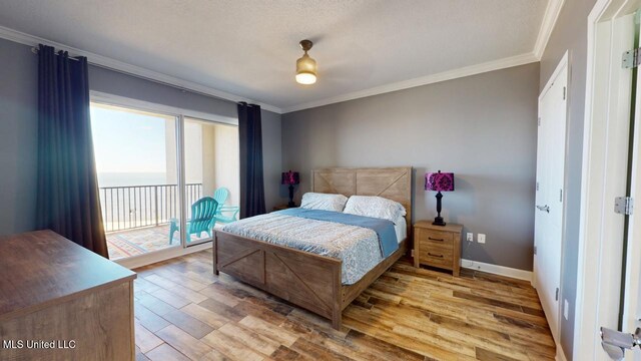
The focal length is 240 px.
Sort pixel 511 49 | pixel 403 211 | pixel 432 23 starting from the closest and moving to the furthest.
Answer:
pixel 432 23, pixel 511 49, pixel 403 211

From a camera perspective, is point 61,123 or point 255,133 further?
point 255,133

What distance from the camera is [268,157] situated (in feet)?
16.1

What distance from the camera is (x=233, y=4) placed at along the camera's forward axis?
6.21 feet

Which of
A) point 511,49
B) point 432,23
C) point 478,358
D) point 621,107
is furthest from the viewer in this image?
point 511,49

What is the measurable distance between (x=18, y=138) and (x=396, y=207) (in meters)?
4.23

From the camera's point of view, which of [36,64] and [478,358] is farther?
[36,64]

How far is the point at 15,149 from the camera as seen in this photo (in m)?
2.33

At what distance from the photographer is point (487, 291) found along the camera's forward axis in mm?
2561

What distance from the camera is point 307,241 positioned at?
227cm

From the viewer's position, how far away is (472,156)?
10.1ft

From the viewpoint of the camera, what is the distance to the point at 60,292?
0.91m

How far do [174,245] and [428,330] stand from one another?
366 centimetres

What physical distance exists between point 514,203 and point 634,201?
208 cm

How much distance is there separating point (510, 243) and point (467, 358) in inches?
71.9

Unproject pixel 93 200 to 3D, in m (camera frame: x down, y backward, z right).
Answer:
(0.22, -2.68, -2.55)

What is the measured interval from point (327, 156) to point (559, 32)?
3252 mm

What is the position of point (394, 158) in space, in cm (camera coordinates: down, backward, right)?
(-33, -371, 114)

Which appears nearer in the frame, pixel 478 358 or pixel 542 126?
pixel 478 358

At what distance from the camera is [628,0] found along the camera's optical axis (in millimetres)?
1030

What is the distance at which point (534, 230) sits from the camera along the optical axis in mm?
2719

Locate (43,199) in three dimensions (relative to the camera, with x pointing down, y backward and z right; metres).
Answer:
(0.19, -2.41, -2.80)

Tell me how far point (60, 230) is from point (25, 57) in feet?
5.78
